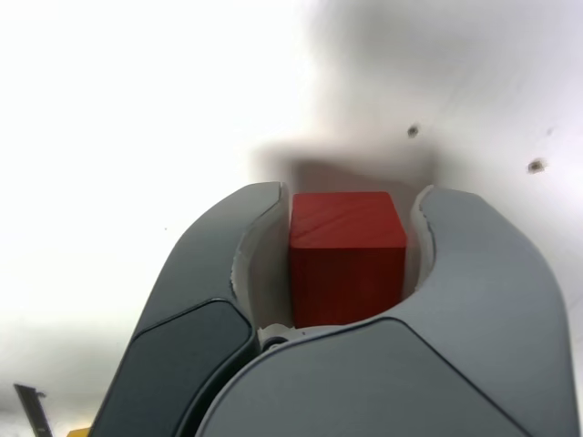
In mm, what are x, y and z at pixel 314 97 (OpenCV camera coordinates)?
(11, -52, 151)

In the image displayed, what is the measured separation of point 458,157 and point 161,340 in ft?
0.471

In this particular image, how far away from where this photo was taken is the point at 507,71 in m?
0.136

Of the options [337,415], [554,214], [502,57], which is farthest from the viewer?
[554,214]

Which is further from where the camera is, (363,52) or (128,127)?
(128,127)

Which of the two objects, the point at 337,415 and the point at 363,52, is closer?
the point at 337,415

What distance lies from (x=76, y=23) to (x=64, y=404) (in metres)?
0.342

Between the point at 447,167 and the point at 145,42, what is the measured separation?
0.142 meters

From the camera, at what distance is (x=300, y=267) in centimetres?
11.6

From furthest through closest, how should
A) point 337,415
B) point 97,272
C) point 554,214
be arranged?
point 97,272
point 554,214
point 337,415

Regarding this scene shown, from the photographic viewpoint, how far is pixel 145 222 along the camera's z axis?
0.201 metres

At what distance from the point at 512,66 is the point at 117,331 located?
28.6 centimetres

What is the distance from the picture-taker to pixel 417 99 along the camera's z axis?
0.480ft

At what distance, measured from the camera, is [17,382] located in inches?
12.63

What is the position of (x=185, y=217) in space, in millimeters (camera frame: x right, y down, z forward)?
(-57, -1, 196)

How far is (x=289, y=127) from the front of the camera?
0.160 meters

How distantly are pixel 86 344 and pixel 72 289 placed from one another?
6.1 cm

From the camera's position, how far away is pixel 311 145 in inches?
6.43

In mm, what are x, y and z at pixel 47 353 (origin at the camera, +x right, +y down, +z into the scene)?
(-198, 111, 289)

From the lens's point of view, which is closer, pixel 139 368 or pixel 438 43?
pixel 139 368

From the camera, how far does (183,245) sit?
0.092 meters

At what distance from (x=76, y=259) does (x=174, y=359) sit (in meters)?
0.197

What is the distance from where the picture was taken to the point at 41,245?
0.728ft
